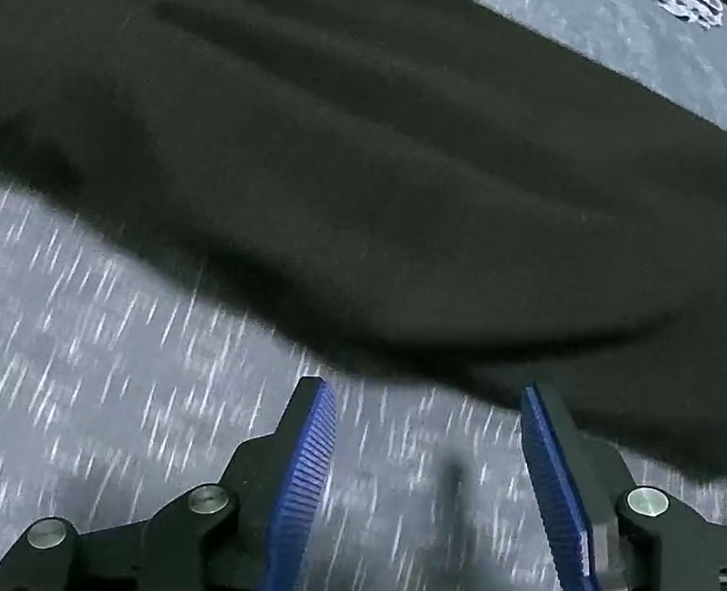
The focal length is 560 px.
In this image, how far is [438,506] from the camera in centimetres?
16.1

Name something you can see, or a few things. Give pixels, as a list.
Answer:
- long black fleece garment (424, 169)

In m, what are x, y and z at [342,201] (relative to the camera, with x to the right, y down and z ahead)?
(-0.007, -0.029, 0.173)

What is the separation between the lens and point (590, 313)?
7.13 inches

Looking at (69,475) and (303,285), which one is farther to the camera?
(303,285)

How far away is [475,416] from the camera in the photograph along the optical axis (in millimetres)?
180

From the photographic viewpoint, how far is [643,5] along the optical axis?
0.455 meters

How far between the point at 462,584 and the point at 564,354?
8.4cm

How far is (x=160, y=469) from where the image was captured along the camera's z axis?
136 mm

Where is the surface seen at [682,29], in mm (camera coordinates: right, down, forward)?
(331, -276, 467)

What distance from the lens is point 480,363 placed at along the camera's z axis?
6.97 inches

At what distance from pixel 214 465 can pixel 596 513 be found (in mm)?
101

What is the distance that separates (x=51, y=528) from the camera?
0.071 meters

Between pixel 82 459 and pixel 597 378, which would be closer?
pixel 82 459

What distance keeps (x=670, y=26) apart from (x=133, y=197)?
0.538 m

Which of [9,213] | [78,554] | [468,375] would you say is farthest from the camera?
[468,375]

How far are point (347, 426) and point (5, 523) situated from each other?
10.2 centimetres

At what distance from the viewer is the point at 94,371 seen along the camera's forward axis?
0.140m
